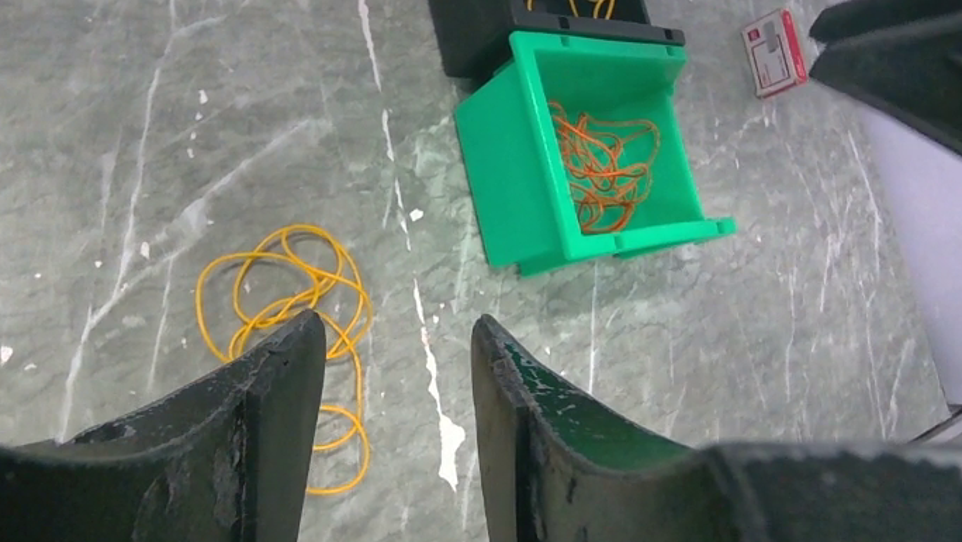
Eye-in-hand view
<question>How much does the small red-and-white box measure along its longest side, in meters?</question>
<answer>Approximately 0.072 meters</answer>
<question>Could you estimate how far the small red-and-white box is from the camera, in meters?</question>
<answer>Approximately 0.549 meters</answer>
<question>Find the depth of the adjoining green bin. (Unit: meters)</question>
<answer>Approximately 0.372 meters</answer>
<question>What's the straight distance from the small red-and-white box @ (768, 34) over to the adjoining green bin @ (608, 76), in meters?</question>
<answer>Approximately 0.284 meters</answer>
